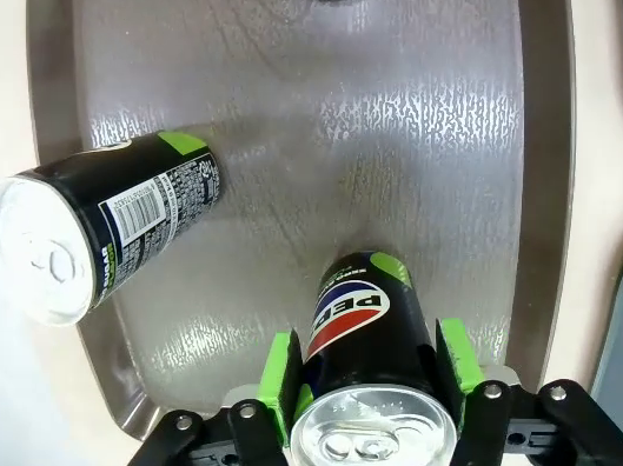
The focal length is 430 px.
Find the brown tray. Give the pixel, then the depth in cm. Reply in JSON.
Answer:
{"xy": [428, 110], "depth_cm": 19.9}

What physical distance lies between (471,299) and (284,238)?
111 mm

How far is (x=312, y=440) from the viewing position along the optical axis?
4.21 inches

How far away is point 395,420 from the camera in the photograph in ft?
0.340

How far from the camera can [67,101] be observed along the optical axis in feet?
0.713

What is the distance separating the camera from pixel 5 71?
8.68 inches

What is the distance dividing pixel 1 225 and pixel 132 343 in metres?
0.176

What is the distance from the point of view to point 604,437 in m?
0.074

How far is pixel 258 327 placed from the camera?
25.2cm

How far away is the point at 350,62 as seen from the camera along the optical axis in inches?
7.72

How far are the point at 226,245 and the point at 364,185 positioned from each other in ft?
0.274

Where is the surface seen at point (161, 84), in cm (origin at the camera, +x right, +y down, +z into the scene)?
(-8.1, -7.9, 21.1)

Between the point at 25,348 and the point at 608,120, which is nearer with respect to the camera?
the point at 608,120

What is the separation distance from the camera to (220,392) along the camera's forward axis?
0.900 feet

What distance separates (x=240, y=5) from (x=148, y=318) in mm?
197

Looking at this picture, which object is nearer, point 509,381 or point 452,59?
point 509,381

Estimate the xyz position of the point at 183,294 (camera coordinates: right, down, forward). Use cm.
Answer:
(-7.8, 3.8, 25.2)

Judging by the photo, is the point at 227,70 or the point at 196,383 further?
the point at 196,383
